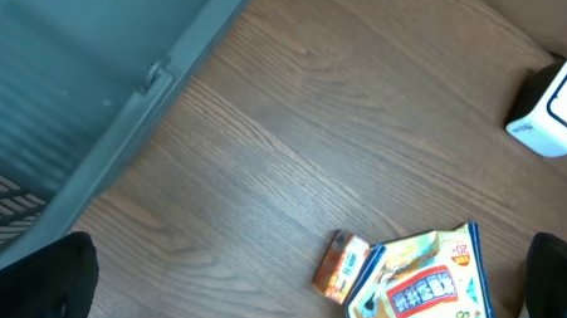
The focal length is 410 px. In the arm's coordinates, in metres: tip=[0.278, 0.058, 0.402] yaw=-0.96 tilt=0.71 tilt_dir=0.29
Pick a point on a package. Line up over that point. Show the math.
Package: at (420, 290)
Going straight down, the gripper lands at: (209, 210)
Offset right in the image ≈ 0.248 m
Offset up in the image ≈ -0.091 m
Image right, in the arm's axes = (cos(yaw), sin(yaw)) = (cos(-0.96), sin(-0.96)) = (0.574, -0.819)
Image up, in the arm's axes = (-sin(yaw), cos(yaw)) = (0.819, 0.574)
Move = offset right × image right + offset up × image up = 0.248 × (0.574, -0.819) + (-0.091) × (0.819, 0.574) = (0.068, -0.255) m
New position = tip + move = (0.278, 0.058) + (0.068, -0.255) = (0.346, -0.197) m
Distance to move = √(0.068² + (-0.255)²) = 0.264 m
Lined up before the move (within 0.02 m)? 0.264 ≥ 0.02, so no
